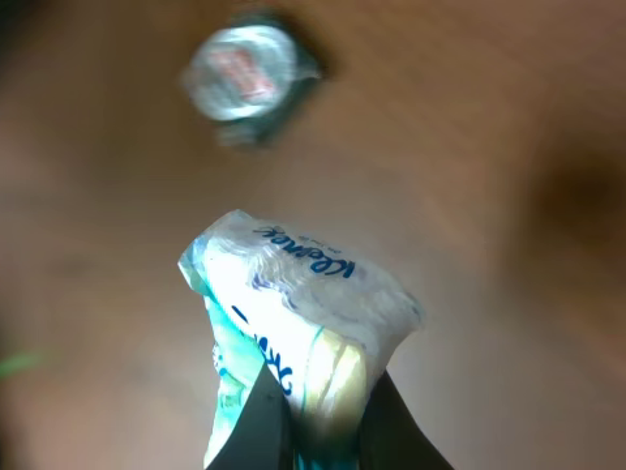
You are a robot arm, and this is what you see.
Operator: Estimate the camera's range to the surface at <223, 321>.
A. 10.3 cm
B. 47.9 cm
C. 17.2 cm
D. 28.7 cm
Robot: A
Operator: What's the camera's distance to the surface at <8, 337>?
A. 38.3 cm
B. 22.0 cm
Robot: A
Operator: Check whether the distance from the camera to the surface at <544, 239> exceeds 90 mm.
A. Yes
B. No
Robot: A
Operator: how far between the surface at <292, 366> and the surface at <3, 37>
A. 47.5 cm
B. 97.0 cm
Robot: A
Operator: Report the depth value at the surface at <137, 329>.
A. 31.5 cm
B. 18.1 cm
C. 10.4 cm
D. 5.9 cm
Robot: A
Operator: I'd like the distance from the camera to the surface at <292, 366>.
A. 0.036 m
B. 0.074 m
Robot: B
